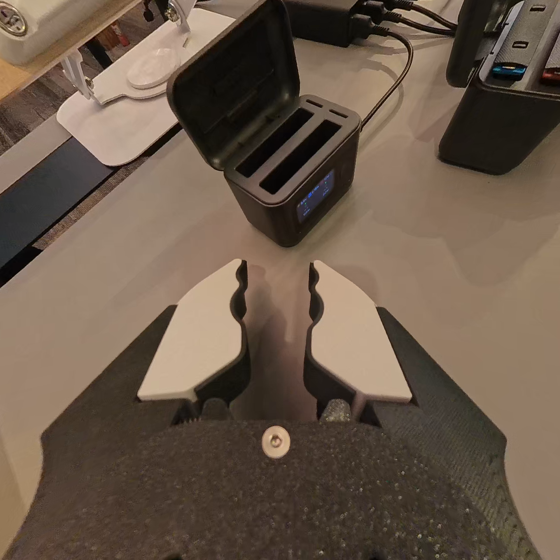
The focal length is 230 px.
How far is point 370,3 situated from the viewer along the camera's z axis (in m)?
0.208

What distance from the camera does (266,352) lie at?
14.3 cm

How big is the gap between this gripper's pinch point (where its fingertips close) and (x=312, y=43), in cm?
25.1

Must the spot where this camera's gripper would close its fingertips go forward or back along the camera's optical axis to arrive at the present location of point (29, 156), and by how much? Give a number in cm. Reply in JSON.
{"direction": "forward", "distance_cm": 11.7}

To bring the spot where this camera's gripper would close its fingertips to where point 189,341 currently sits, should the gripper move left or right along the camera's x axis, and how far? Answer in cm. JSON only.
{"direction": "left", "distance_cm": 2.8}

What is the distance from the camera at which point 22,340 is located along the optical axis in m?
0.178

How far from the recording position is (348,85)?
208mm

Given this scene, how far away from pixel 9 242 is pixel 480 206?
38.5 centimetres

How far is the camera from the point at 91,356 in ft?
0.535

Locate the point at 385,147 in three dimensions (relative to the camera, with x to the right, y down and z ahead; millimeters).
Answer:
(80, -101, 178)

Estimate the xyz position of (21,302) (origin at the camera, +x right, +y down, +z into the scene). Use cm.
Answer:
(-21.0, 1.8, 19.1)

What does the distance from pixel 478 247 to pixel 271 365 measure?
14.3 cm

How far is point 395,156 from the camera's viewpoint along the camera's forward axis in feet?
0.571

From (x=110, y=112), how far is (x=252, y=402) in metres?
0.325

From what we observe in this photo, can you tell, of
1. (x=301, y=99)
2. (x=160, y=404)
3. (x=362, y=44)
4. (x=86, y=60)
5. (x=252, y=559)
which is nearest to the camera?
(x=252, y=559)

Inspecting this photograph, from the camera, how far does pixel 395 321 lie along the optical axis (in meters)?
0.086

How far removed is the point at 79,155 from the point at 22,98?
2.588 m

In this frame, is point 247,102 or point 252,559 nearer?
point 252,559

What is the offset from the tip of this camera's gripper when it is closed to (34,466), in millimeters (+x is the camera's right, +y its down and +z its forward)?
(-149, 124, 0)

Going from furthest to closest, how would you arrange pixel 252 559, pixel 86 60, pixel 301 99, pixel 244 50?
pixel 86 60 > pixel 301 99 > pixel 244 50 > pixel 252 559

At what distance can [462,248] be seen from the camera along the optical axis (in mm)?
142

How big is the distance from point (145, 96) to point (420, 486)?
348mm

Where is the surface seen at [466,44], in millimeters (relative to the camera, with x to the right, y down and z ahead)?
(87, -110, 110)

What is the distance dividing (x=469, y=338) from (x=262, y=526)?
0.447ft

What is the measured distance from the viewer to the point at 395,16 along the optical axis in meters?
0.205

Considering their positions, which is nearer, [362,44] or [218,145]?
[218,145]

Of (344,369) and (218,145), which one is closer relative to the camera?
(344,369)
